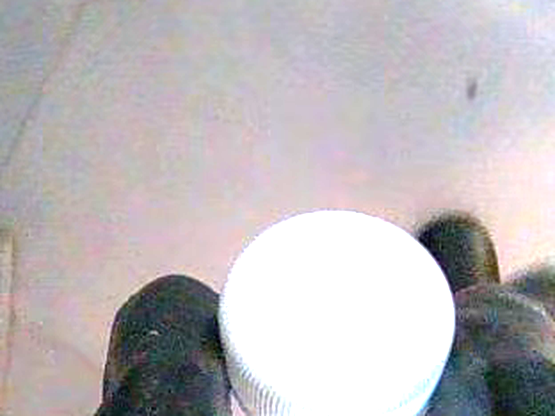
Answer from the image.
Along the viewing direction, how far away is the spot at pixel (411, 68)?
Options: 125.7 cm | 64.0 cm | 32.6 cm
64.0 cm
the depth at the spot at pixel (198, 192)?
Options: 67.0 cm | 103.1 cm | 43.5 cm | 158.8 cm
67.0 cm
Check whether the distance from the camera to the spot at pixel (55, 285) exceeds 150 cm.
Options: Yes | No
No
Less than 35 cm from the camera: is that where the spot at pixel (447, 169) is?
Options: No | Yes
No
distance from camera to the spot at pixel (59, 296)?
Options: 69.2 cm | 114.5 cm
69.2 cm
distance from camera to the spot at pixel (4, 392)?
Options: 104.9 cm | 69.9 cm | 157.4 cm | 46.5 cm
69.9 cm
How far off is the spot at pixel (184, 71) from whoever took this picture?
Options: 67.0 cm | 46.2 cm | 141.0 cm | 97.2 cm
67.0 cm
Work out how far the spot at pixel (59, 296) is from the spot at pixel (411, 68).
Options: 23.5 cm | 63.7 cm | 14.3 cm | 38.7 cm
38.7 cm
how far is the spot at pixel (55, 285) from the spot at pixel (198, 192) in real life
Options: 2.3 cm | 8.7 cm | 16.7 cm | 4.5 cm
16.7 cm
